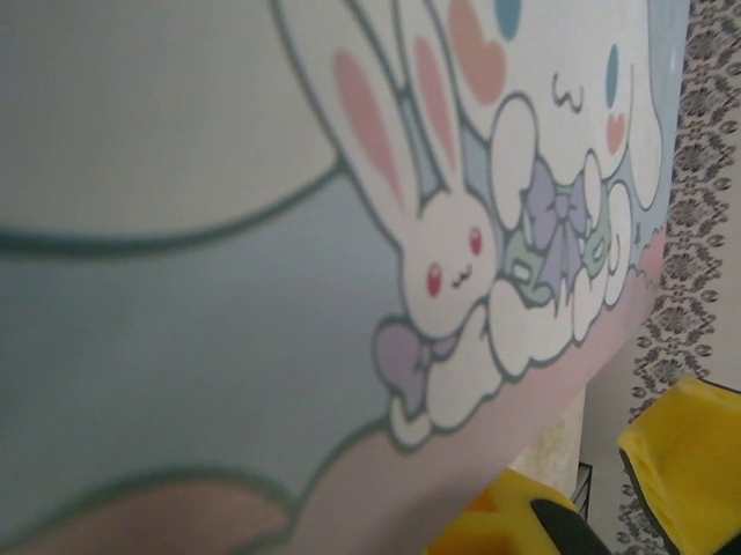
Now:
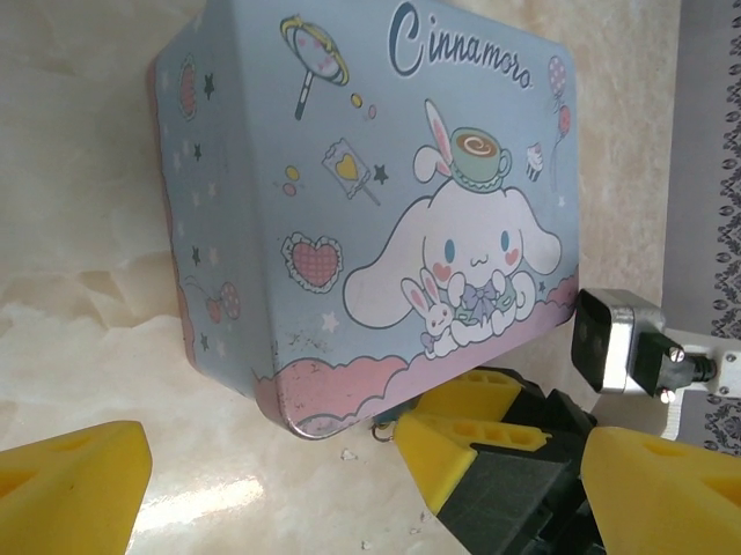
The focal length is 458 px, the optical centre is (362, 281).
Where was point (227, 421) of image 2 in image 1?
out of view
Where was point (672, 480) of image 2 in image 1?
on the gripper
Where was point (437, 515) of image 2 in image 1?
out of view
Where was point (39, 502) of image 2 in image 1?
on the gripper
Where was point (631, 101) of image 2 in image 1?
out of view
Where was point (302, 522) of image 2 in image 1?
out of view
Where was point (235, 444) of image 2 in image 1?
out of view
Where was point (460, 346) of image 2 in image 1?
moved
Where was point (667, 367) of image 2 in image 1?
moved
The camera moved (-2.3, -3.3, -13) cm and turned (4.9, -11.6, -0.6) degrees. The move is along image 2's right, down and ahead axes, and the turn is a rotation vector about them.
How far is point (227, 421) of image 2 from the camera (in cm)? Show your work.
In image 1: out of view, so can't triangulate
Depth by eye ≈ 18.7 cm
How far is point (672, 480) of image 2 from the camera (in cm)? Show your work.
In image 1: it moves with the camera, so can't triangulate
Depth by eye ≈ 6.9 cm
